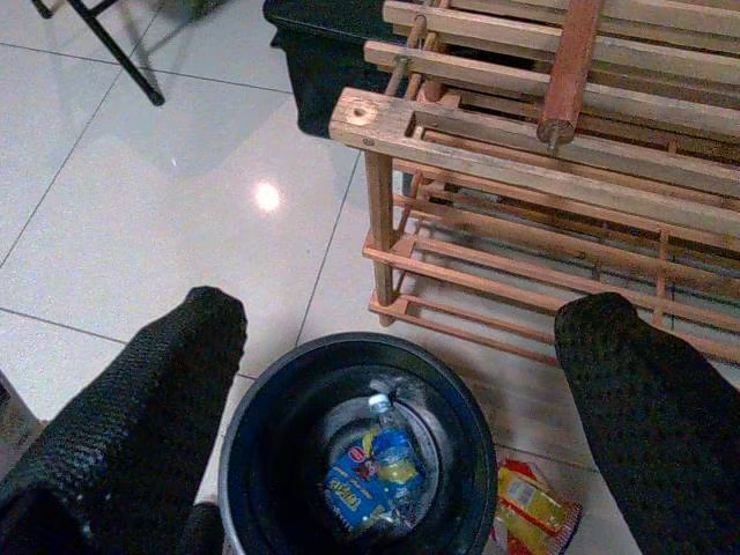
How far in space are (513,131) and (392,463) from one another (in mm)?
476

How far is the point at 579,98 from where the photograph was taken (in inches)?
11.36

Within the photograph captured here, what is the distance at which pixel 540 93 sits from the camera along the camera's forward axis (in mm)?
325

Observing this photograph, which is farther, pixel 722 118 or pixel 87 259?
pixel 87 259

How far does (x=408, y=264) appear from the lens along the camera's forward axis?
490 mm

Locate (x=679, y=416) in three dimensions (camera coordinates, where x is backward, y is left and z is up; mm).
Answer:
(-65, -44, -20)

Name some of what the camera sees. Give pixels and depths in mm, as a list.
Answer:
- blue wrapper [347,498]: 617 mm
- plastic bottle [378,454]: 630 mm

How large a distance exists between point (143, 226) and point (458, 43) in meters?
0.71

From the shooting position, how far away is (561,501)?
61.9 cm

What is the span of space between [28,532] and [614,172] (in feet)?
1.24

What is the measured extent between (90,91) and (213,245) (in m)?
0.50

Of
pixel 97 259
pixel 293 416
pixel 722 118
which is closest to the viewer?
pixel 722 118

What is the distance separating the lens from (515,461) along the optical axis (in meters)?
0.65

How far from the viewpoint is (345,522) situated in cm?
60.7

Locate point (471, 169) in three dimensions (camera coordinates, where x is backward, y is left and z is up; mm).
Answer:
(-302, -66, 66)

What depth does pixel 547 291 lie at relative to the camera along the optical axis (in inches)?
29.41

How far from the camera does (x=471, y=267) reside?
0.78m

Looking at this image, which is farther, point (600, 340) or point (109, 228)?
point (109, 228)
